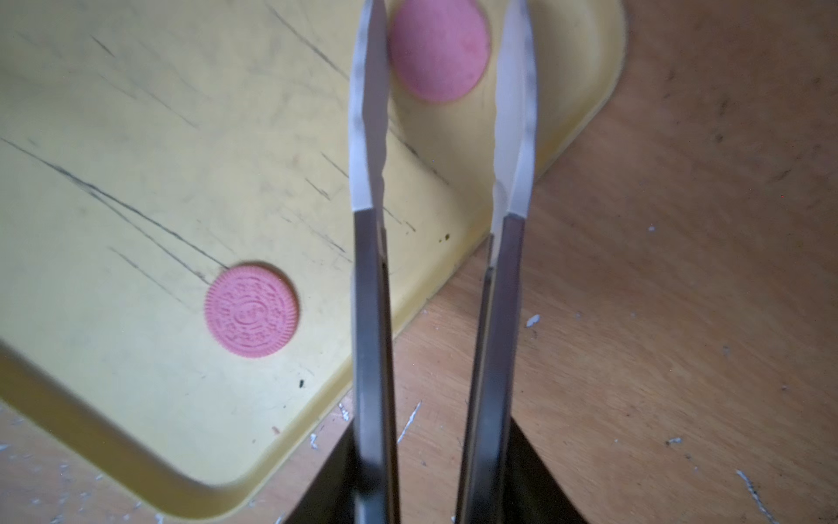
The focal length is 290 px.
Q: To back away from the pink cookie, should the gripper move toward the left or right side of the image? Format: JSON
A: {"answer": "right"}
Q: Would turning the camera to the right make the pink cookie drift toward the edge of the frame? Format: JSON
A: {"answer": "yes"}
